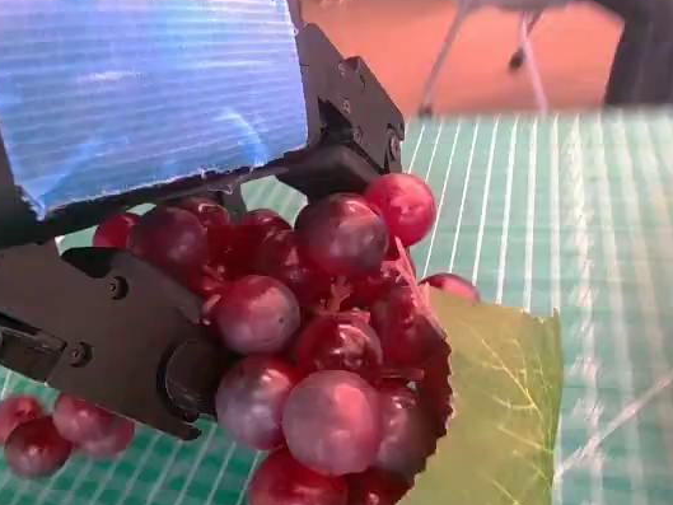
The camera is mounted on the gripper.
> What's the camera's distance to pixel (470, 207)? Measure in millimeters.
approx. 236 millimeters
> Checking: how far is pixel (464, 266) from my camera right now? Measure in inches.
approx. 8.2 inches
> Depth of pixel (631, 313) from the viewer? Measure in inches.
approx. 7.1 inches
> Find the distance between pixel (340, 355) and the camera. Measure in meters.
approx. 0.089 meters
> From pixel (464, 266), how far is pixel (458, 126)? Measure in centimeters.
approx. 11.7 centimeters
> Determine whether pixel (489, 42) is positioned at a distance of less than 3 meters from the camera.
yes
